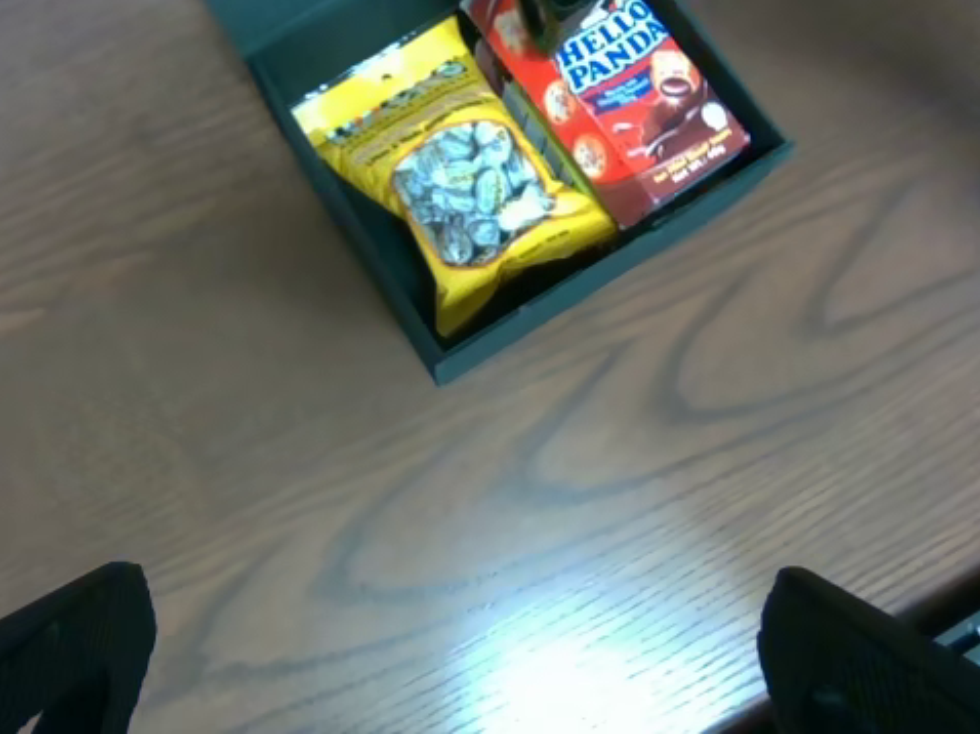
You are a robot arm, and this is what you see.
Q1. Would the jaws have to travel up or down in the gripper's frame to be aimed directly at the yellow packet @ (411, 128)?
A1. up

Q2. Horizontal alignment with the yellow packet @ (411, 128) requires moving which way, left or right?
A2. left

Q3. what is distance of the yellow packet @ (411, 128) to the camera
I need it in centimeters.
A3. 35.7 centimeters

